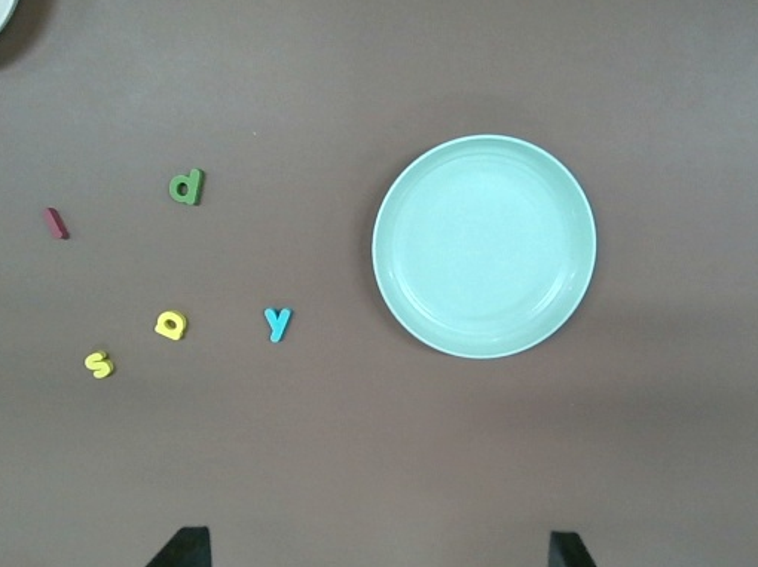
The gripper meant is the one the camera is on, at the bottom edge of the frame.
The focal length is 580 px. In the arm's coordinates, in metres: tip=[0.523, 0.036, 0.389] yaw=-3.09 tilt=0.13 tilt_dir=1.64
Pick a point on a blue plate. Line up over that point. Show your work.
Blue plate: at (483, 235)
Spot straight below the gripper: (406, 296)
Offset right in the picture ~ 0.072 m
Offset up in the picture ~ 0.055 m
Picture right, in the arm's axes = (cos(yaw), sin(yaw)) = (cos(-3.09), sin(-3.09)) = (-0.999, -0.052)
Picture up, in the arm's axes = (-sin(yaw), cos(yaw)) = (0.052, -0.999)
Move = offset right * picture right + offset up * picture up = 0.072 * (-0.999, -0.052) + 0.055 * (0.052, -0.999) = (-0.069, -0.059) m
New position = tip + move = (0.523, 0.036) + (-0.069, -0.059) = (0.454, -0.023) m
Length of the move = sqrt((-0.069)**2 + (-0.059)**2) = 0.091 m
Lined up to begin with (within 0.02 m)? 0.091 >= 0.02, so no
